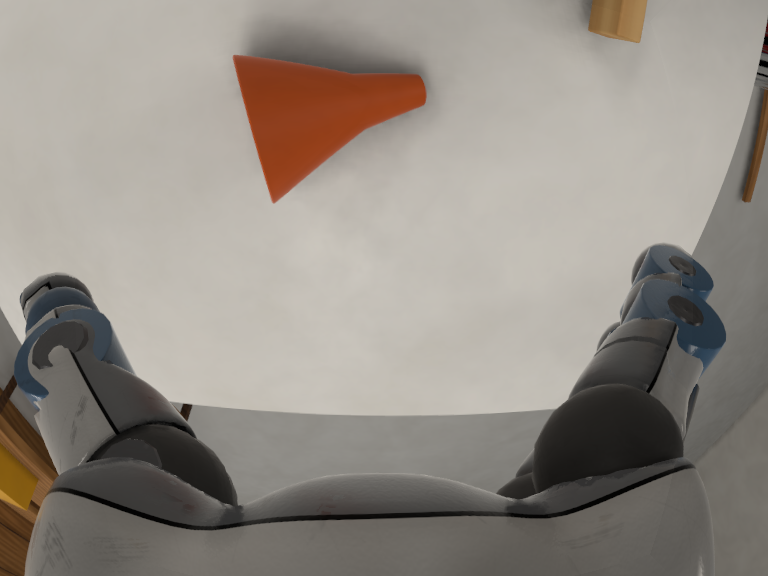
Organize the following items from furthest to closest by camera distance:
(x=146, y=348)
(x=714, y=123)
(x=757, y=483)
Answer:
(x=757, y=483), (x=146, y=348), (x=714, y=123)

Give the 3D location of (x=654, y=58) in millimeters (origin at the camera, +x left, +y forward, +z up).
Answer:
(-248, 258, 210)

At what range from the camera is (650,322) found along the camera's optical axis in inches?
2.49

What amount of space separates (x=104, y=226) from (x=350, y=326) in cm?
29.7

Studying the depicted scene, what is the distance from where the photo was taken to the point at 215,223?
0.352 m

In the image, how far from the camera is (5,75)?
22.3 centimetres

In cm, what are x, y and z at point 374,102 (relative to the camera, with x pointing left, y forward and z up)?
(0.7, 25.1, 12.8)

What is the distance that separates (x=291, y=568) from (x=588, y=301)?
0.479 meters

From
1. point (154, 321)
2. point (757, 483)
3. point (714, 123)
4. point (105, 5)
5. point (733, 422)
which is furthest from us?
point (733, 422)

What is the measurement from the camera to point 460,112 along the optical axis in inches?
11.77

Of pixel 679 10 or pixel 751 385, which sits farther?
pixel 751 385

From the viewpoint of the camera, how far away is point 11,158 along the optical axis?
277mm

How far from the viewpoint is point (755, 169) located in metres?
1.158

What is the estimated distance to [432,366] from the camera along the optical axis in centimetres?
48.7

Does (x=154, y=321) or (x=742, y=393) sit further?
(x=742, y=393)

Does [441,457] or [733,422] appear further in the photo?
[733,422]

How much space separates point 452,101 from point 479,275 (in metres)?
0.182

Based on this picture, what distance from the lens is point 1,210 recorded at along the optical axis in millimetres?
311

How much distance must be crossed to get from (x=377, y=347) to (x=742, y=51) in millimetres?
547

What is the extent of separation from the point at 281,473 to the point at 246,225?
8.738 feet

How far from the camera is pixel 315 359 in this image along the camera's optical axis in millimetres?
470

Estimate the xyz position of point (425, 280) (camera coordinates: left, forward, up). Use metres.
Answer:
(-0.043, 0.404, 0.008)

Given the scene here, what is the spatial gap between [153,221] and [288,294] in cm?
16.2
